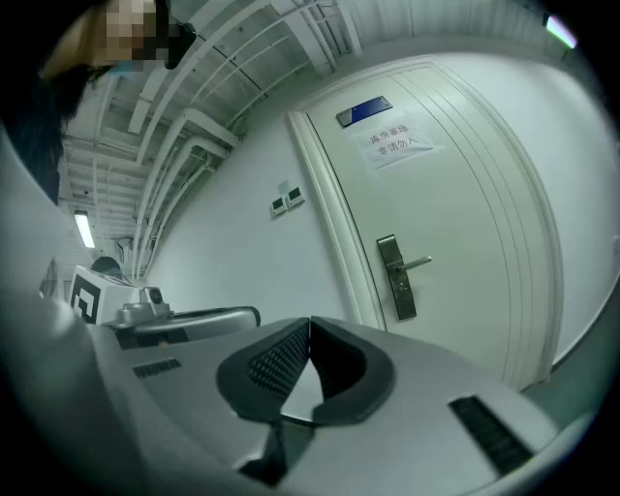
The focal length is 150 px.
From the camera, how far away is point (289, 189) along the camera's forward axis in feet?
2.424

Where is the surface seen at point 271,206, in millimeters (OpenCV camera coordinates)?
(-215, -217, 778)

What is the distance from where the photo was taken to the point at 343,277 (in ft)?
1.964

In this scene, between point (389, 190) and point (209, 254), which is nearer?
point (389, 190)

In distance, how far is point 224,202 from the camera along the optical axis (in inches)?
39.80

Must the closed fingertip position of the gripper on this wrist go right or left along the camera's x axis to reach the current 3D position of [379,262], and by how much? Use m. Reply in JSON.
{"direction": "right", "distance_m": 0.274}

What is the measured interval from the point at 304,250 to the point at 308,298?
230mm

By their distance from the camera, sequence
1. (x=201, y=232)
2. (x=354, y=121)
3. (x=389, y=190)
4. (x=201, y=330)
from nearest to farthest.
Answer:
(x=201, y=330), (x=389, y=190), (x=354, y=121), (x=201, y=232)

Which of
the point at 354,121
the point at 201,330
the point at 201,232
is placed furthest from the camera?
the point at 201,232

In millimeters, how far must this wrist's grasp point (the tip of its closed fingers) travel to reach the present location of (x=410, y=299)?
548

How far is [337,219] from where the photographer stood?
604mm

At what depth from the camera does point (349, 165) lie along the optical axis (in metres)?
0.601

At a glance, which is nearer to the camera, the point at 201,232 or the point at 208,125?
the point at 208,125

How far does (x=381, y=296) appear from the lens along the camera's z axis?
527mm

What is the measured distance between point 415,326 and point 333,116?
107.3 cm

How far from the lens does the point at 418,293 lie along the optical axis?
0.466 meters

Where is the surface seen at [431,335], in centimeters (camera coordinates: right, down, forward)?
(47.5, 35.3, 42.3)

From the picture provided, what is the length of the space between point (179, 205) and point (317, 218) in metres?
1.964

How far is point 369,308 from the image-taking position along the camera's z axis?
21.09 inches

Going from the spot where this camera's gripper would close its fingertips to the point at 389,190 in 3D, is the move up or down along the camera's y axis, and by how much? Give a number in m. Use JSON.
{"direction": "up", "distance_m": 0.277}

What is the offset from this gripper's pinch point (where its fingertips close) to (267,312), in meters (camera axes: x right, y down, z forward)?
(-0.238, 0.327, 0.669)

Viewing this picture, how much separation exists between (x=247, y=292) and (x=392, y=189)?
0.950 m

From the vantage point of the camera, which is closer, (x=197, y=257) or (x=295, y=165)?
(x=295, y=165)

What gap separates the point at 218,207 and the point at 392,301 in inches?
51.36

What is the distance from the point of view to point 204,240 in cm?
112.6

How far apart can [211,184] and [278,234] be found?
977 mm

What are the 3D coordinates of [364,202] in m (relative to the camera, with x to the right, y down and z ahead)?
(0.223, -0.178, 0.570)
